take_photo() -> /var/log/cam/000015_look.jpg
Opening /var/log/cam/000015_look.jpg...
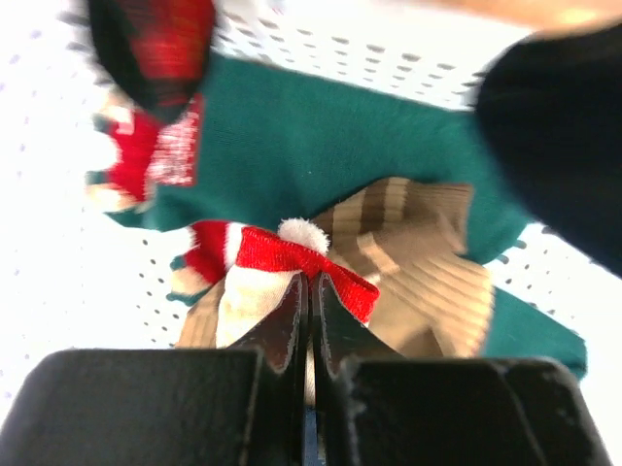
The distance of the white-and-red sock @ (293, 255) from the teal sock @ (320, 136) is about 0.067 m.
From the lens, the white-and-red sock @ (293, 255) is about 0.144 m away.
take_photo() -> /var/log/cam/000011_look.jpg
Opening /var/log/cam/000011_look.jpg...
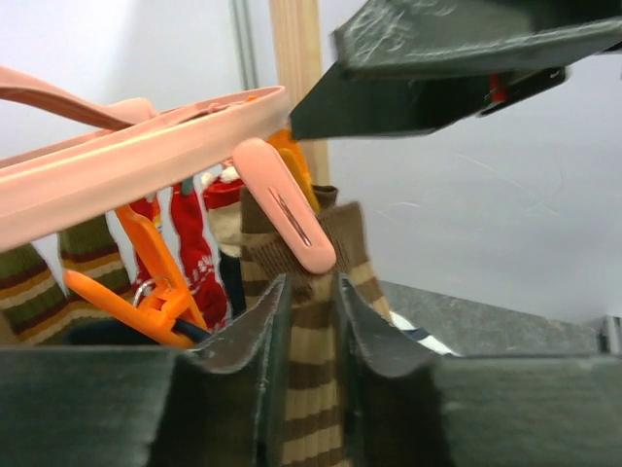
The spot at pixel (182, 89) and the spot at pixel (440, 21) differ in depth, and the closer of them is the spot at pixel (440, 21).
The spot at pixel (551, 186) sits 0.625 m from the camera.
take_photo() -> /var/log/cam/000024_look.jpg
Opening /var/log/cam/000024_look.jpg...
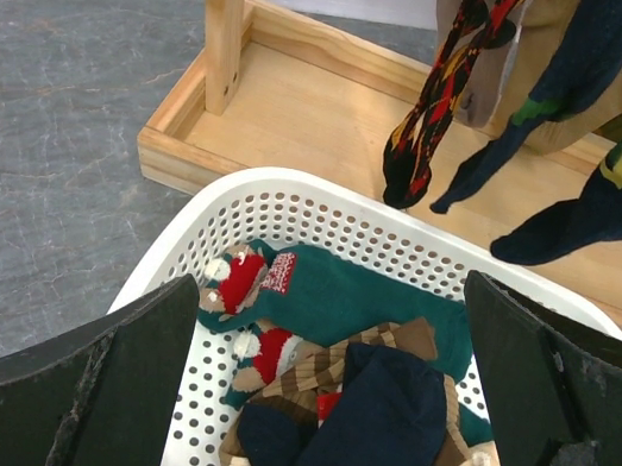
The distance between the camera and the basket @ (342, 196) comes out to 0.349 m.
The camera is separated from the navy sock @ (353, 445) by 0.293 m.
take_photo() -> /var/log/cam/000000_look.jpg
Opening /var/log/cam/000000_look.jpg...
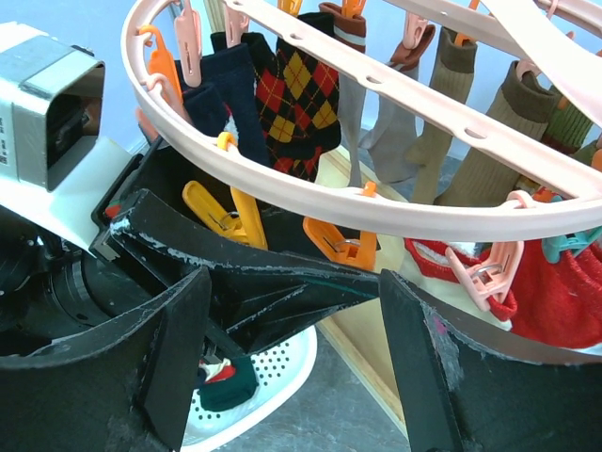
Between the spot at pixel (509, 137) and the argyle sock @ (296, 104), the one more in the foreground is the spot at pixel (509, 137).
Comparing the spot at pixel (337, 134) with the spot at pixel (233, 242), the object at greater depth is the spot at pixel (337, 134).
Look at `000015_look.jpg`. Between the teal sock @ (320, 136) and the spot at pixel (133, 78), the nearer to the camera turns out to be the spot at pixel (133, 78).
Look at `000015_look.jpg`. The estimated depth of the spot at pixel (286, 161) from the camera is 0.183 m.
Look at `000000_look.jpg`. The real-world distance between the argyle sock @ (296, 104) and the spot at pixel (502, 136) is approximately 0.298 m.
